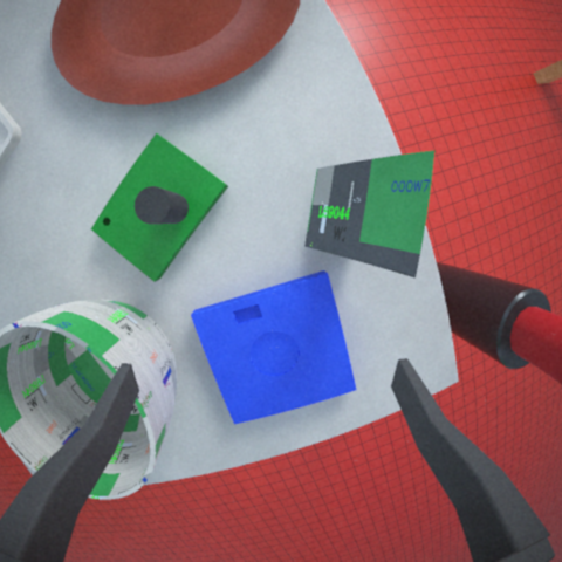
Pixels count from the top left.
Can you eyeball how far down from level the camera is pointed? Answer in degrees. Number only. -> 79
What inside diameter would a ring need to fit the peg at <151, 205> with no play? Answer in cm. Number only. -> 2.4
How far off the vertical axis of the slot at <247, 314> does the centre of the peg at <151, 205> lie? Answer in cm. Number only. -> 10.2
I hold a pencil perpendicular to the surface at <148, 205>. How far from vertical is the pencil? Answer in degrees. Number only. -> 0
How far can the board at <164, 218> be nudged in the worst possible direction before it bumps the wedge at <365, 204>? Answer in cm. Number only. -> 6.9
